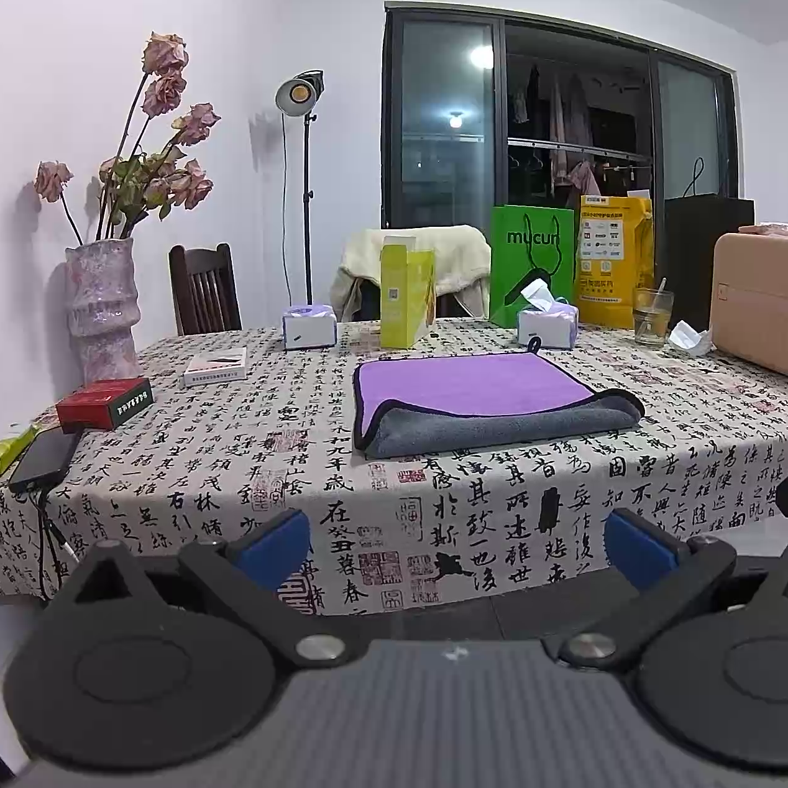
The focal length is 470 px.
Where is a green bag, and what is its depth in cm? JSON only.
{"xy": [532, 258], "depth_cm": 96.6}
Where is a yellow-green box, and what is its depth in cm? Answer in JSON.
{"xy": [405, 301], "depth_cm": 77.5}
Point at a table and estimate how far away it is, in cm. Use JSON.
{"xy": [212, 469], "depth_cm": 37.4}
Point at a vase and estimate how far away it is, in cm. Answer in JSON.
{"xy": [104, 307], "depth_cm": 55.7}
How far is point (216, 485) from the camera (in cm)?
34.9
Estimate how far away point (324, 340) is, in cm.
82.2
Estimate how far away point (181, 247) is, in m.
1.013
